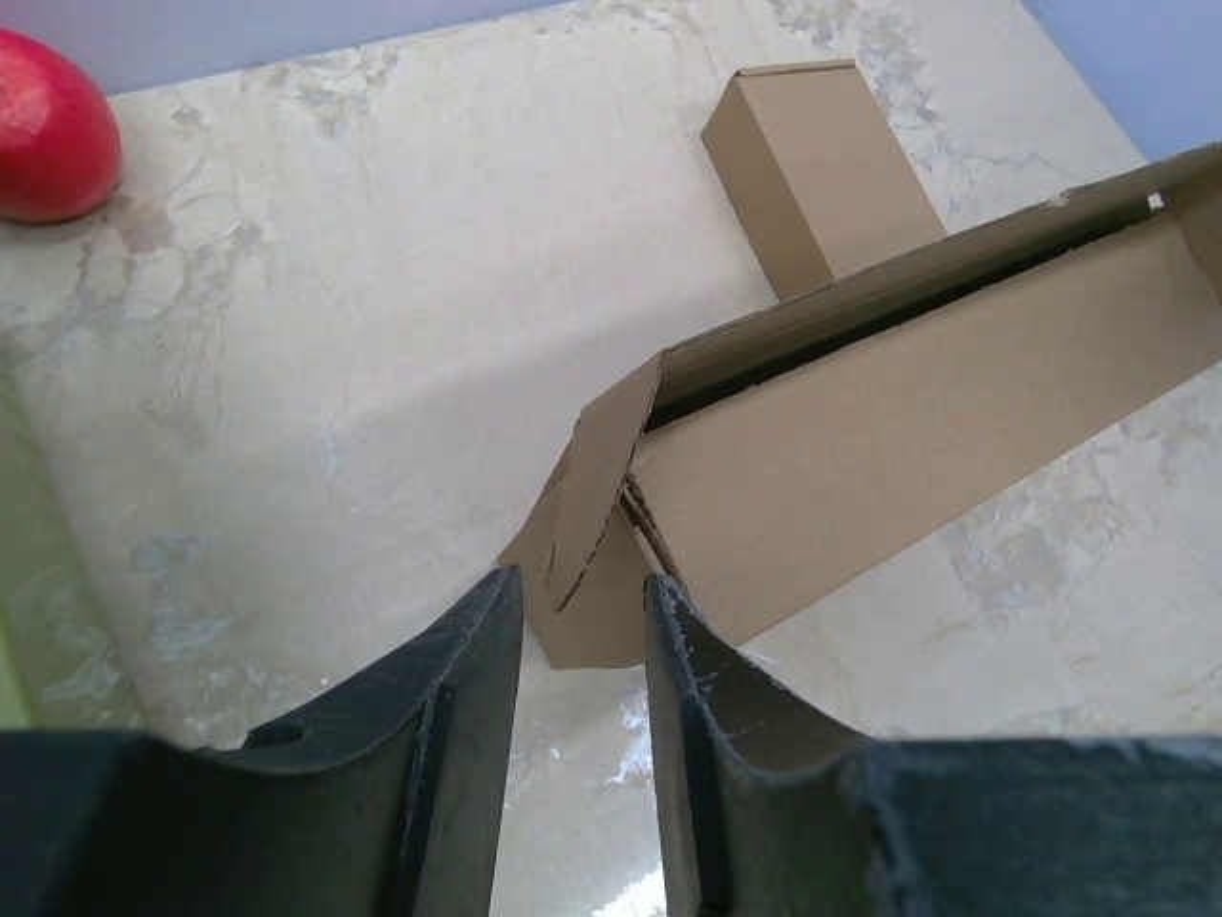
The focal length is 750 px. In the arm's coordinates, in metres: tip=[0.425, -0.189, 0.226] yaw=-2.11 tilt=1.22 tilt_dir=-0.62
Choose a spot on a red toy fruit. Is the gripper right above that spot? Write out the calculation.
Red toy fruit: at (62, 153)
Going straight down, the gripper lands at: (496, 683)
Error right in the picture ≈ -0.207 m
Error up in the picture ≈ 0.214 m
Picture right, in the arm's axes = (cos(yaw), sin(yaw)) = (cos(-2.11), sin(-2.11)) = (-0.513, -0.858)
Picture up, in the arm's axes = (-sin(yaw), cos(yaw)) = (0.858, -0.513)
Move = error right × picture right + error up × picture up = -0.207 × (-0.513, -0.858) + 0.214 × (0.858, -0.513) = (0.290, 0.068) m
Goal = tip + move = (0.425, -0.189) + (0.290, 0.068) = (0.715, -0.121) m
Length of the move = √(0.290² + 0.068²) = 0.298 m
Lined up (within 0.02 m)? 0.298 ≥ 0.02, so no
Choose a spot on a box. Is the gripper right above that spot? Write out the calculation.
Box: at (825, 191)
Going straight down, the gripper lands at: (496, 683)
Error right in the picture ≈ 0.166 m
Error up in the picture ≈ 0.272 m
Picture right, in the arm's axes = (cos(yaw), sin(yaw)) = (cos(-2.11), sin(-2.11)) = (-0.513, -0.858)
Picture up, in the arm's axes = (-sin(yaw), cos(yaw)) = (0.858, -0.513)
Move = error right × picture right + error up × picture up = 0.166 × (-0.513, -0.858) + 0.272 × (0.858, -0.513) = (0.148, -0.282) m
Goal = tip + move = (0.425, -0.189) + (0.148, -0.282) = (0.573, -0.471) m
Length of the move = √(0.148² + (-0.282)²) = 0.318 m
Lined up (within 0.02 m)? 0.318 ≥ 0.02, so no
